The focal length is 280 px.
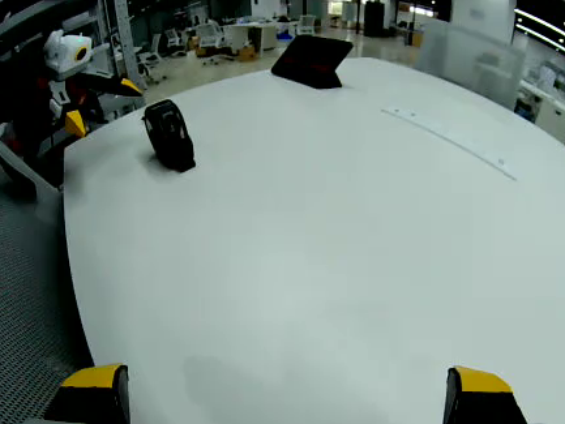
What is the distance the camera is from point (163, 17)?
408.3 cm

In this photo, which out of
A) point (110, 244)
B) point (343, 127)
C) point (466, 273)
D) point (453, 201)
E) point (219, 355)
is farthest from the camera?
point (343, 127)

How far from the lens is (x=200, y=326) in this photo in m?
0.194

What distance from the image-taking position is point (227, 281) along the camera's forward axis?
0.741ft

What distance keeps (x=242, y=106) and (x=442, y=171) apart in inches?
15.24

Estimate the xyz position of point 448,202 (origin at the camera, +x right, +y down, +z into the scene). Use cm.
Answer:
(20.4, -1.4, 29.7)

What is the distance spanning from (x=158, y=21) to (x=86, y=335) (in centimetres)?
595.3

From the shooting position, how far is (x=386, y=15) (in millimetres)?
4707

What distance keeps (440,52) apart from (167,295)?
1321mm

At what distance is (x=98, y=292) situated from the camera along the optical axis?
0.701 feet

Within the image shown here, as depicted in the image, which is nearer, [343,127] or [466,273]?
[466,273]

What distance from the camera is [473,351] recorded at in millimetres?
164

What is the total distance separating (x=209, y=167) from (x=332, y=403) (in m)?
0.308

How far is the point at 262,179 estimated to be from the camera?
0.331 metres

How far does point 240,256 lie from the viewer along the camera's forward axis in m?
0.246

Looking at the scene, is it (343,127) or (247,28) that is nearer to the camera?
(343,127)

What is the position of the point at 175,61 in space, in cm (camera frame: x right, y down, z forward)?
(-186.6, -265.4, 407.0)

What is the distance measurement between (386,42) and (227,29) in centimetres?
317.9

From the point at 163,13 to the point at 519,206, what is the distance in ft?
19.786

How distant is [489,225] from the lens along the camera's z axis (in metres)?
0.268

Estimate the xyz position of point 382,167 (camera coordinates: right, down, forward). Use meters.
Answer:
(0.134, -0.061, 0.349)

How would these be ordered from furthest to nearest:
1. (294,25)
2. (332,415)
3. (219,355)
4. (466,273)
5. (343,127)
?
(294,25)
(343,127)
(466,273)
(219,355)
(332,415)

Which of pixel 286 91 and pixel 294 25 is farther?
pixel 294 25
